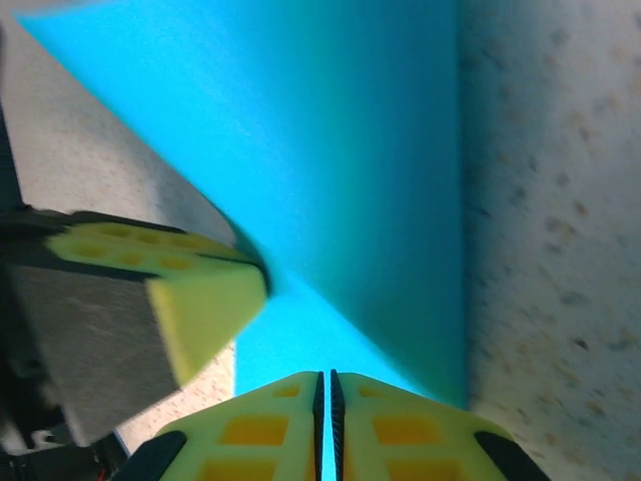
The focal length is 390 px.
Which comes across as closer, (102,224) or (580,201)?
(580,201)

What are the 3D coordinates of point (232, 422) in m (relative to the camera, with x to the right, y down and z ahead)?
(-0.015, 0.031, 0.067)

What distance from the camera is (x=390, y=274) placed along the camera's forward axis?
97 mm

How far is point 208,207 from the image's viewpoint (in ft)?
0.51

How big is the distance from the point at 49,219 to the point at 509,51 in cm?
13.7

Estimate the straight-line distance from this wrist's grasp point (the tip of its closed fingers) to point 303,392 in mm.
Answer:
18

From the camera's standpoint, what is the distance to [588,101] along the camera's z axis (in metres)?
0.06

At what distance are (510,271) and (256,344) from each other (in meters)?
0.10

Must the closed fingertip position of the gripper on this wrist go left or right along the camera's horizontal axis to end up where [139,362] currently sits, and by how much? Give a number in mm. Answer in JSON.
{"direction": "left", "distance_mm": 52}

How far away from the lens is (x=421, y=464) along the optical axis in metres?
0.06

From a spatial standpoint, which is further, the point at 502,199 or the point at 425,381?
the point at 425,381

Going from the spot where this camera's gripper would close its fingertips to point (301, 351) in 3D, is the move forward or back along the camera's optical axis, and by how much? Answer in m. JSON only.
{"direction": "forward", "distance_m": 0.036}

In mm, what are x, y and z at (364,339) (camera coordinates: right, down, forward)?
(12, 26, 108)

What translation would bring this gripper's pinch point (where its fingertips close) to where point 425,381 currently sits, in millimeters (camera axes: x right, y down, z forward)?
(24, -1, 2)

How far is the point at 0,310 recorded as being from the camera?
99 mm

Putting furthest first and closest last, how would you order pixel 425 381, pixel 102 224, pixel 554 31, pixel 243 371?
pixel 243 371, pixel 102 224, pixel 425 381, pixel 554 31

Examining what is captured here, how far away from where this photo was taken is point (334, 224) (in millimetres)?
107

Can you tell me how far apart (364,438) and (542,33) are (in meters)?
0.07

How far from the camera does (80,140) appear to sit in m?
0.27

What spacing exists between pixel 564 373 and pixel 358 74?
0.07 meters

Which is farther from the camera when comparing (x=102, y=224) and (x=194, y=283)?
(x=102, y=224)

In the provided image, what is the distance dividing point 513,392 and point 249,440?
54 millimetres

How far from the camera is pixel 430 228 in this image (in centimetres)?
8.5

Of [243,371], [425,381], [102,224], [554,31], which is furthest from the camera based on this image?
[243,371]

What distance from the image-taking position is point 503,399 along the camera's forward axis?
0.269 ft

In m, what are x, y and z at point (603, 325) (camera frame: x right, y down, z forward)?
(0.048, 0.014, 0.066)

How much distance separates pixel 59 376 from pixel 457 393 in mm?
103
